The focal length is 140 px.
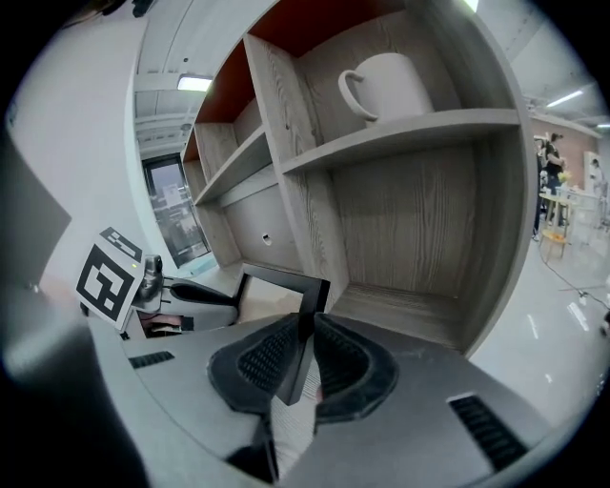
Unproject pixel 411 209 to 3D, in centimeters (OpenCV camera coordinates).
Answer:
(17.0, -5.6, 20.5)

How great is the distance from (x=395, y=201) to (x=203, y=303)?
320 millimetres

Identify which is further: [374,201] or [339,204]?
[339,204]

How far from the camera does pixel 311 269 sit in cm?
22.7

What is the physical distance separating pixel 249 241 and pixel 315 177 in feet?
1.59

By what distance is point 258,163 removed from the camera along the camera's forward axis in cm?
30.2

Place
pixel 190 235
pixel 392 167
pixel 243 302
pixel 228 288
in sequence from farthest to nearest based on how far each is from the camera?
pixel 190 235
pixel 228 288
pixel 392 167
pixel 243 302

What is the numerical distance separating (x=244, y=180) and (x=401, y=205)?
44.3 cm

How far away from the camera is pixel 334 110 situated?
20.3 cm

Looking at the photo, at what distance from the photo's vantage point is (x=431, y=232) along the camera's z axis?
196mm

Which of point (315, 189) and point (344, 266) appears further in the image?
point (344, 266)

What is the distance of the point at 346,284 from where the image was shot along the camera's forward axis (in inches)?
13.26

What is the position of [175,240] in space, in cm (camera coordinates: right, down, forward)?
(-306.1, -5.7, 262.6)

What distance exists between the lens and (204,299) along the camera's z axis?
181mm

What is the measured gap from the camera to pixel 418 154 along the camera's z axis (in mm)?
163

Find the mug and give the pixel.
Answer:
(386, 85)

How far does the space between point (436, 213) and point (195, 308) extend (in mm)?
357

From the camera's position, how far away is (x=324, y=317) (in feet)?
0.31
